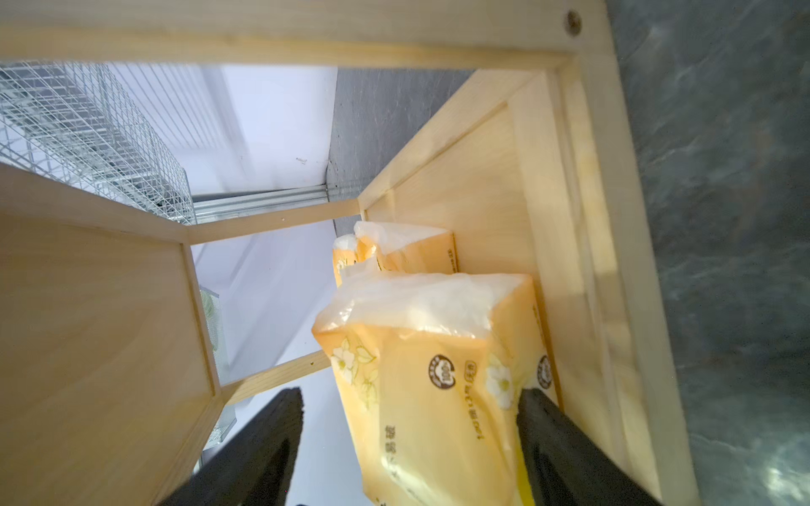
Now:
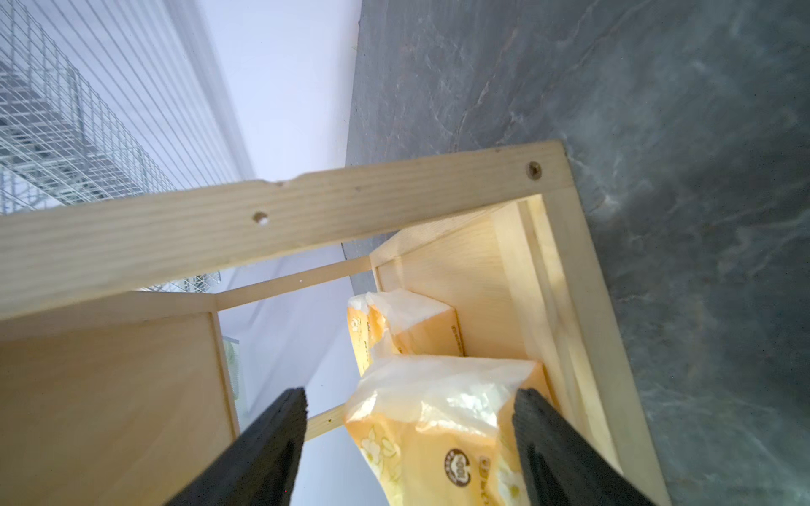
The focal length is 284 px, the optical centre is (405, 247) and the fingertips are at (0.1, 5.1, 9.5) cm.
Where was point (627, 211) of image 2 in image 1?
[678, 37]
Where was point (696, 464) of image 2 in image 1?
[728, 338]
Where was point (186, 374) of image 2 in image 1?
[153, 298]
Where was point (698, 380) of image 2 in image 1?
[747, 234]
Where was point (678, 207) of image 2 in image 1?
[753, 7]
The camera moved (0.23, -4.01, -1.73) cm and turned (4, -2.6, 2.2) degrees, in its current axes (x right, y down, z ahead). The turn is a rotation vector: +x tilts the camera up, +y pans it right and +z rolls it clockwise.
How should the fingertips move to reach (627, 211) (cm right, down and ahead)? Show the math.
Same point in image 1: (678, 37)
Lens distortion: small
Corrected for the turn = (678, 37) rotated by (-4, 2.6, -2.2) degrees = (681, 48)
Shift in y = 48 − 211 = -163 px
Pixels from centre = 48 − 247 = -199 px
Depth = (focal length × move down − pixels from centre × move ahead) / shift = (284 × (-4.01) − (-199) × (-1.73)) / (-163) = (-1138.84 − 344.27) / (-163) = -1483.11 / (-163) = 9.1 cm
Right of the camera = (x − centre x) × depth / focal length = (627 − 405) × 9.1 / 284 = 7.1 cm
Down from the camera = (y − centre y) × depth / focal length = (211 − 247) × 9.1 / 284 = -1.2 cm
From the fingertips = (right, down, depth) − fingertips = (7.1, -1.2, 9.1) − (0.1, 5.1, 9.5) = (7.0, -6.3, -0.4) cm
Would closing now pinch that exact spot? no
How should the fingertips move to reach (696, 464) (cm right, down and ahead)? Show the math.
Same point in image 1: (728, 338)
Lens distortion: small
Corrected for the turn = (728, 338) rotated by (-4, 2.6, -2.2) degrees = (772, 352)
Shift in y = 352 − 464 = -112 px
Pixels from centre = 352 − 247 = 105 px
Depth = (focal length × move down − pixels from centre × move ahead) / shift = (284 × (-4.01) − 105 × (-1.73)) / (-112) = (-1138.84 − (-181.65)) / (-112) = -957.19 / (-112) = 8.5 cm
Right of the camera ≈ 8.7 cm
Down from the camera ≈ 6.1 cm
From the fingertips = (right, down, depth) − fingertips = (8.7, 6.1, 8.5) − (0.1, 5.1, 9.5) = (8.6, 1.0, -1.0) cm
Would closing now pinch that exact spot? no
